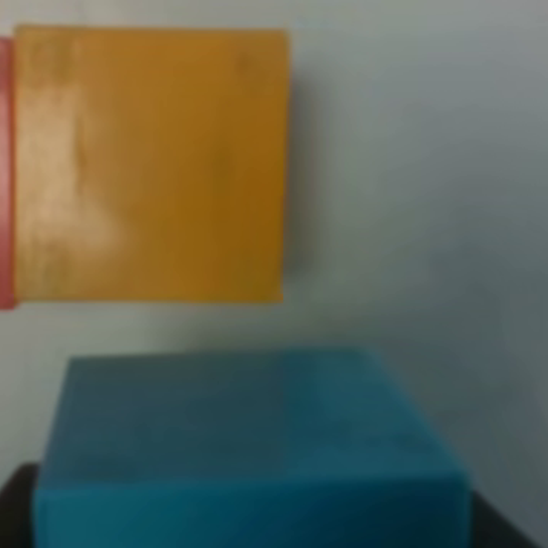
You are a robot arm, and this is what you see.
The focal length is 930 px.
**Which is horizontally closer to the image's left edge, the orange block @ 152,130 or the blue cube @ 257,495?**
The orange block

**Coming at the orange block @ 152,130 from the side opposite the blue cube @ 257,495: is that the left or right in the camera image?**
Left

